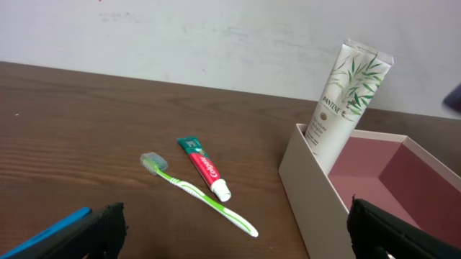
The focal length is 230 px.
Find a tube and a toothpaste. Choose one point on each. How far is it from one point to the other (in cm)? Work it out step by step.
Tube: at (362, 65), depth ≈ 23.7 cm
Toothpaste: at (189, 143), depth ≈ 37.5 cm
Difference across the image ≈ 21.9 cm
Depth difference = 37.5 − 23.7 = 13.8 cm
Total distance = √(difference across the image² + depth difference²) = √(21.9² + 13.8²) = 25.9 cm
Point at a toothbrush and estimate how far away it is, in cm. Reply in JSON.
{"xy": [154, 162], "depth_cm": 32.4}
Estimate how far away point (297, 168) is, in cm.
30.3
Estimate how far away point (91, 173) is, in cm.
30.7
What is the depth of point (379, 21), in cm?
55.0
